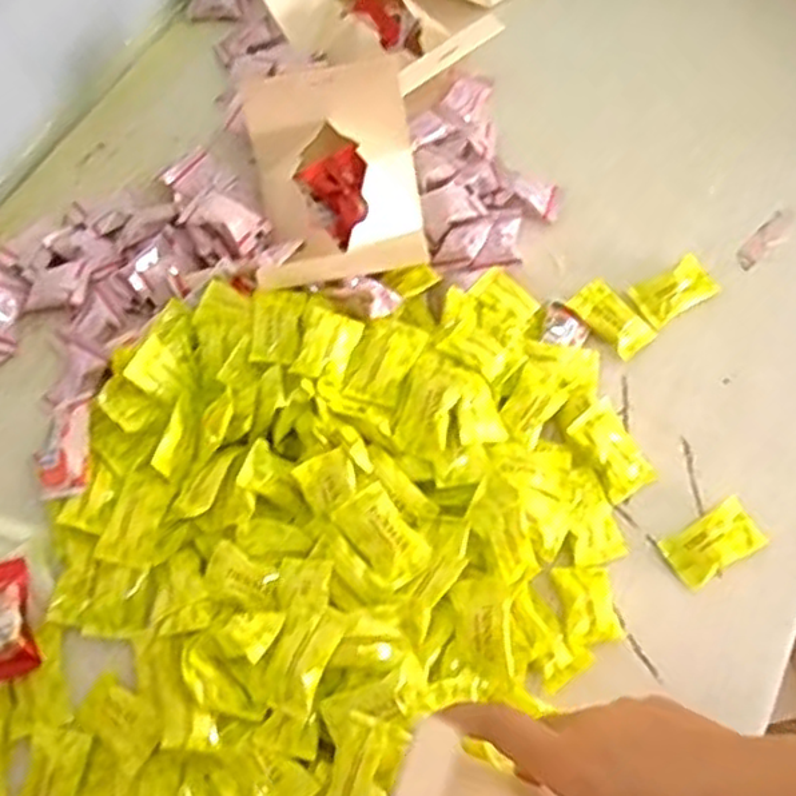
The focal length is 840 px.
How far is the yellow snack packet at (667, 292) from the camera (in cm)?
65.8
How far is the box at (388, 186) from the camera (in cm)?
65.4
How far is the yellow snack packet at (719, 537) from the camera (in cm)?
56.9
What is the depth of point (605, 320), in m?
0.640
